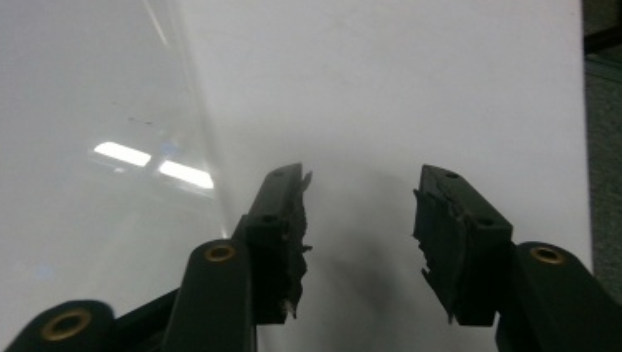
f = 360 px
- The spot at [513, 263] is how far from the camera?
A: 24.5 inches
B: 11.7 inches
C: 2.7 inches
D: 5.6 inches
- C
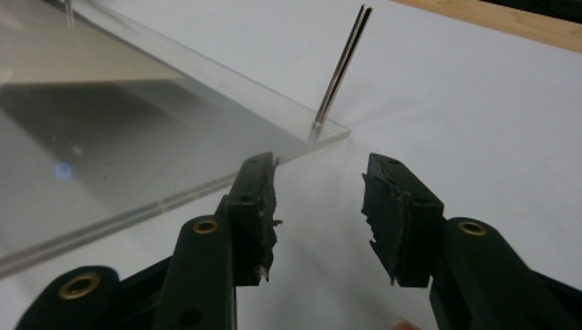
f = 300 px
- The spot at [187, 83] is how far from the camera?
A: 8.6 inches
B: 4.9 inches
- A
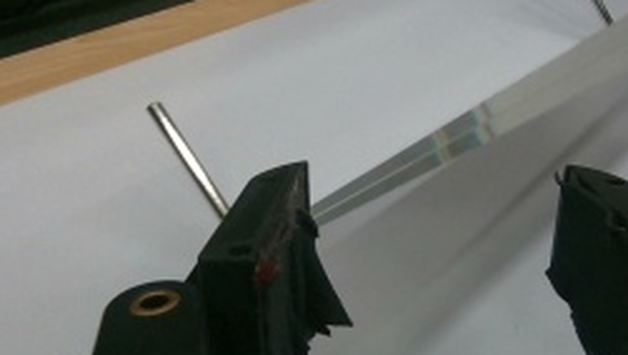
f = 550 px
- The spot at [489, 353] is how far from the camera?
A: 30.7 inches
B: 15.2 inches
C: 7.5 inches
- C
